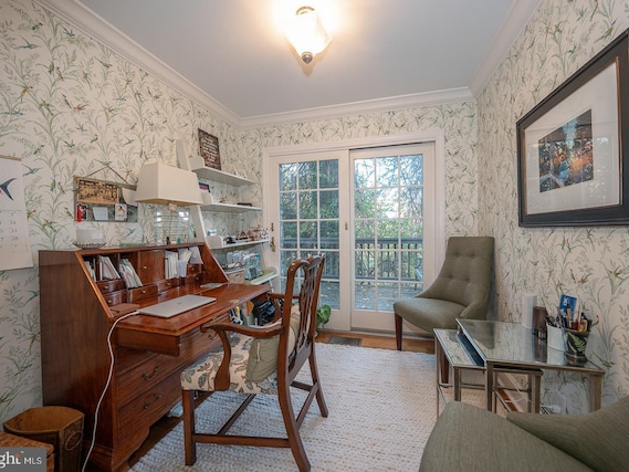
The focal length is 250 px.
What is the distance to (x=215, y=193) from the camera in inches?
108

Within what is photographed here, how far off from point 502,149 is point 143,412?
9.27 ft

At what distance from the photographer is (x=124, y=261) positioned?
5.17 feet

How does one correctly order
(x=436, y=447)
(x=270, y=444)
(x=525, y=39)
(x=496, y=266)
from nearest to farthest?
(x=436, y=447) → (x=270, y=444) → (x=525, y=39) → (x=496, y=266)

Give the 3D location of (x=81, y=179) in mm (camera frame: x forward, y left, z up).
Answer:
(1575, 1385, 337)

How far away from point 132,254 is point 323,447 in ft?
5.23

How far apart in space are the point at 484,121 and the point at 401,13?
1.24 meters

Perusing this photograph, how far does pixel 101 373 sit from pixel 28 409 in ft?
1.60

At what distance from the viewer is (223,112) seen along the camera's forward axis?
2771 mm

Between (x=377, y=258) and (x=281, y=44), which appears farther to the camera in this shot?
(x=377, y=258)

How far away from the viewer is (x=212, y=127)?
269 centimetres

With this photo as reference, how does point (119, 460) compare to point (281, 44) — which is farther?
point (281, 44)

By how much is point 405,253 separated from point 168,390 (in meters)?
2.29

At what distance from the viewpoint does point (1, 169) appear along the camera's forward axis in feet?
4.17

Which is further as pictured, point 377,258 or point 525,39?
point 377,258

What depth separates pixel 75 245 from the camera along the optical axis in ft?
4.88

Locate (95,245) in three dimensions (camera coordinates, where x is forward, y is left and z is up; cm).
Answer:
(142, 118, -5)

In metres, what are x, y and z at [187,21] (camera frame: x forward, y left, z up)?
(1.61, 0.78, 1.33)

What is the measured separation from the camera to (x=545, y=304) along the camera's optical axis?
4.46 ft

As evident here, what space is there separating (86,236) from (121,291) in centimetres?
35

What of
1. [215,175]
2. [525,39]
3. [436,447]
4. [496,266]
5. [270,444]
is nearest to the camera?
[436,447]

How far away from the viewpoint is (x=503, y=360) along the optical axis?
1048 millimetres

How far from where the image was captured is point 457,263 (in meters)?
2.30
